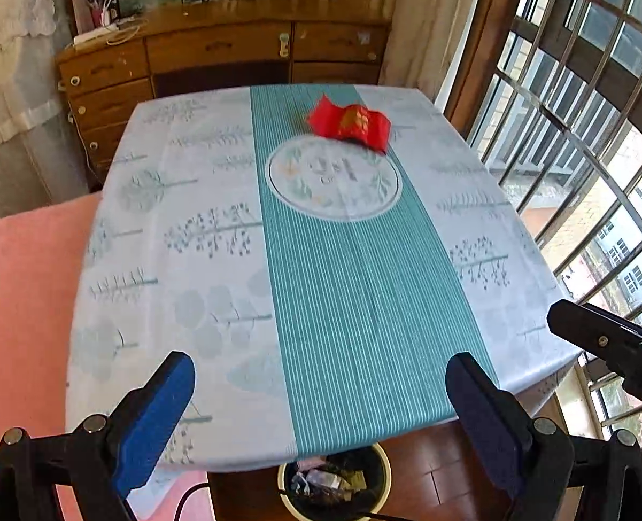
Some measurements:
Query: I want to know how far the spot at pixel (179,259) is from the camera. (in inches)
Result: about 14.3 in
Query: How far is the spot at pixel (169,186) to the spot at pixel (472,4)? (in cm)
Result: about 86.1 cm
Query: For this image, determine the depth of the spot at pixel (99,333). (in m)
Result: about 0.296 m
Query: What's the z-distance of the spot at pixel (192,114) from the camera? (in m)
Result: about 0.547 m
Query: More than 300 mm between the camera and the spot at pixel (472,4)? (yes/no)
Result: yes
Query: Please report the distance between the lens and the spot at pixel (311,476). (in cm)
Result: about 67.8 cm
